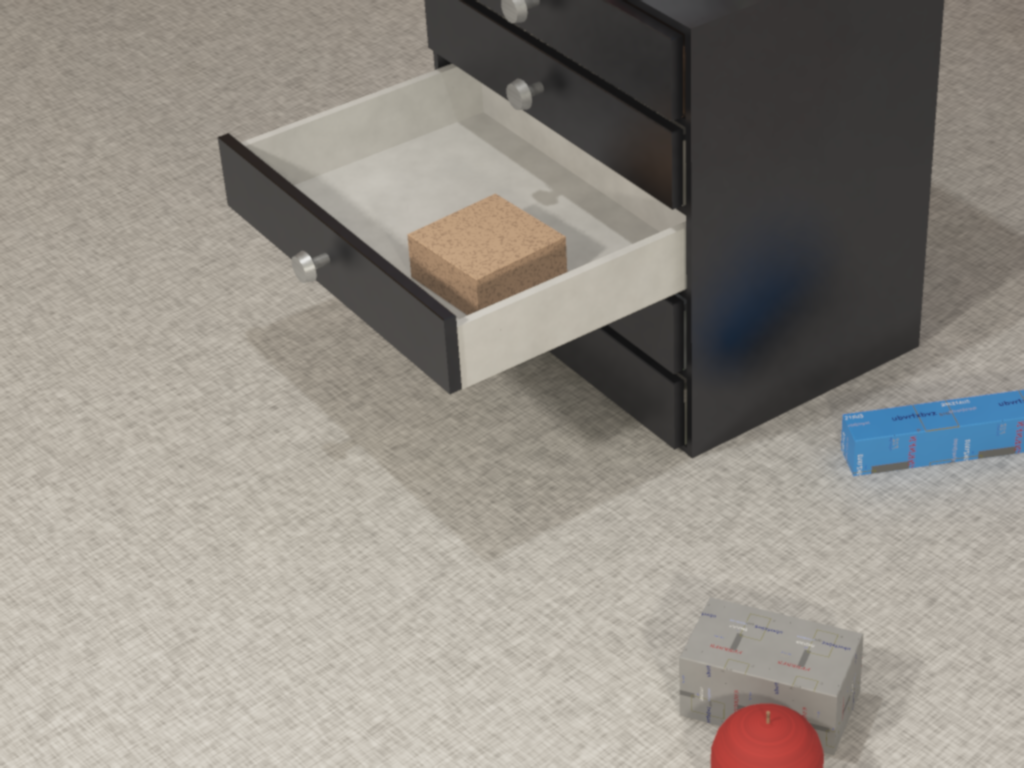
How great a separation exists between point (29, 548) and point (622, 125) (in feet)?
2.076

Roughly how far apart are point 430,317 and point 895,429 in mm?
450

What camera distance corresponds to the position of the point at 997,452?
1.942m

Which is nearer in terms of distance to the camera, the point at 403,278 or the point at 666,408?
the point at 403,278

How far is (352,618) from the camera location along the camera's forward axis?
1818 mm

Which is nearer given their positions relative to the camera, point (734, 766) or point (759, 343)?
point (734, 766)

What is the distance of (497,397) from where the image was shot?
2054 mm

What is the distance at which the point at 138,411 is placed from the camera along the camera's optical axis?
2.065 m

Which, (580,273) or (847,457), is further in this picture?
(847,457)

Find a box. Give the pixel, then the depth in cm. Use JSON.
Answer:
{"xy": [485, 254], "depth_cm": 184.1}

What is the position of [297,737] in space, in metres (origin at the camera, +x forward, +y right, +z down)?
(1.711, -0.168, 0.276)

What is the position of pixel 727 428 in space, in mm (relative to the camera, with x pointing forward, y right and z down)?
(1974, 194, 40)

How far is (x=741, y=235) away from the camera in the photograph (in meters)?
1.860

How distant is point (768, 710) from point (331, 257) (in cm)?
54.9

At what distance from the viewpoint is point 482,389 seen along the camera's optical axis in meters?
2.065

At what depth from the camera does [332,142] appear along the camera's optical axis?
2038mm

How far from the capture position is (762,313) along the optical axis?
75.81 inches

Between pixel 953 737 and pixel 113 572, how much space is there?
71.9cm
